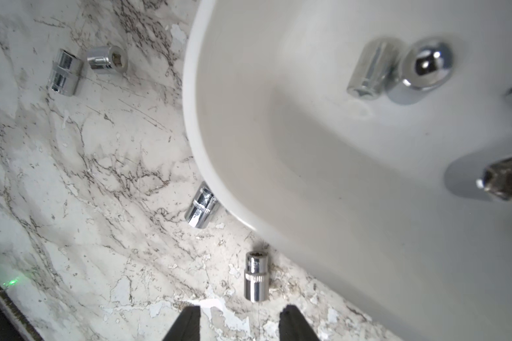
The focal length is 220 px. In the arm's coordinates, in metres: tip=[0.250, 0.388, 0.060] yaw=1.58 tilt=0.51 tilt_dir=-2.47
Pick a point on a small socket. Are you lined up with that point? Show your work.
Small socket: at (254, 276)
Spot straight below the gripper: (255, 281)
Offset right in the image ≈ 0.000 m
Offset up in the image ≈ 0.003 m
Image right, in the arm's axes = (cos(yaw), sin(yaw)) = (cos(1.58), sin(1.58)) = (-0.009, 1.000)
Image up, in the arm's axes = (-sin(yaw), cos(yaw)) = (-1.000, -0.009)
Move = offset right * image right + offset up * image up = 0.000 * (-0.009, 1.000) + 0.003 * (-1.000, -0.009) = (-0.003, 0.000) m
New position = tip + move = (0.250, 0.388) + (-0.003, 0.000) = (0.247, 0.388) m
Distance to move = sqrt((-0.003)^2 + 0.000^2) = 0.003 m
Lined up (within 0.02 m)? 0.003 < 0.02, so yes
